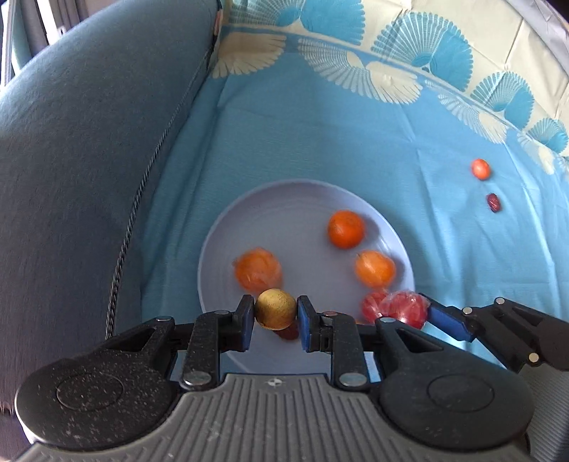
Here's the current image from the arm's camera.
Which is the more distant of the spot at x=315, y=101 and the spot at x=194, y=69?
The spot at x=315, y=101

From the camera's viewpoint, is the spot at x=244, y=328 closer in than the spot at x=387, y=253?
Yep

Which is closer to the camera if you compare the spot at x=98, y=424 and the spot at x=88, y=229?
The spot at x=98, y=424

